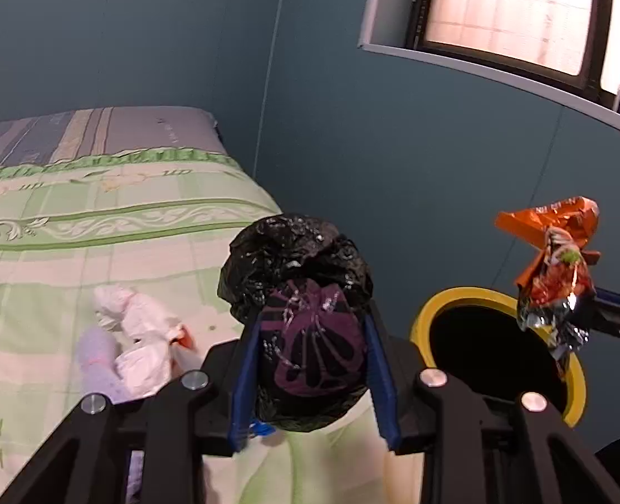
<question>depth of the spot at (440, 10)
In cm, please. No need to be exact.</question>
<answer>About 80 centimeters</answer>
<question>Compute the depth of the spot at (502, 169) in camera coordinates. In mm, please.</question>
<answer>About 569 millimeters</answer>
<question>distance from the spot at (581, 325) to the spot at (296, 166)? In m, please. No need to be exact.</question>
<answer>About 1.33 meters</answer>
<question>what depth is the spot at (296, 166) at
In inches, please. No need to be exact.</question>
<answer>About 55 inches</answer>
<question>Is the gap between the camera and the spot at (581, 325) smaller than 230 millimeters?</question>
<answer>Yep</answer>
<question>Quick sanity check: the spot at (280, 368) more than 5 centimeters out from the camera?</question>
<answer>Yep</answer>
